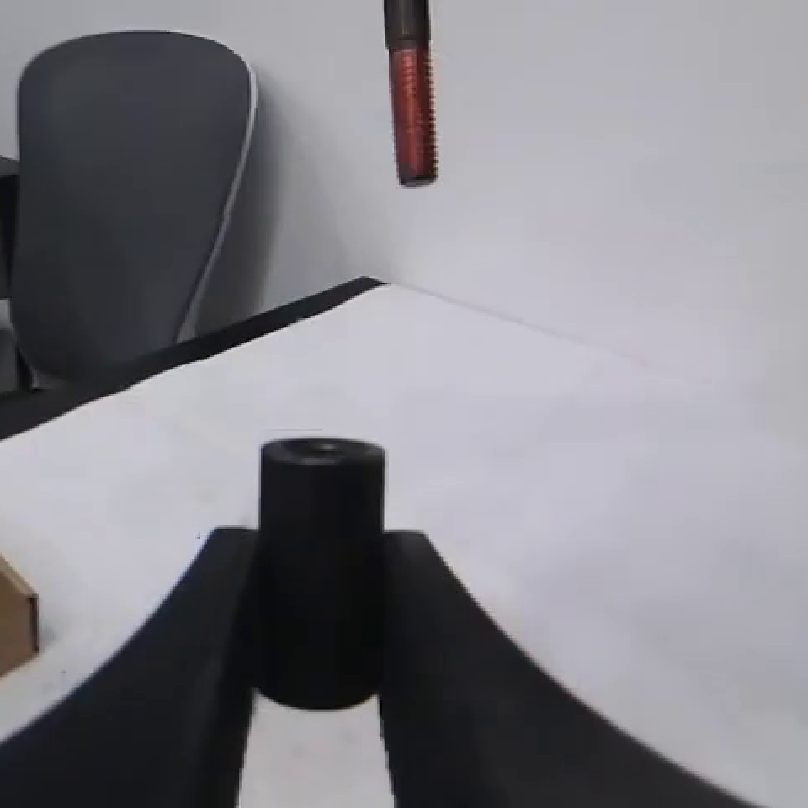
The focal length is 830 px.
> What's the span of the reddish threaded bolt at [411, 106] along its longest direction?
2.8 centimeters.
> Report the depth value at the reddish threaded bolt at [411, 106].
17.2 centimeters.
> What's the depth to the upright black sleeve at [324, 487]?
10.6 centimeters.
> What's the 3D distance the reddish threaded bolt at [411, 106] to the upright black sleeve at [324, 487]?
9.8 centimeters.
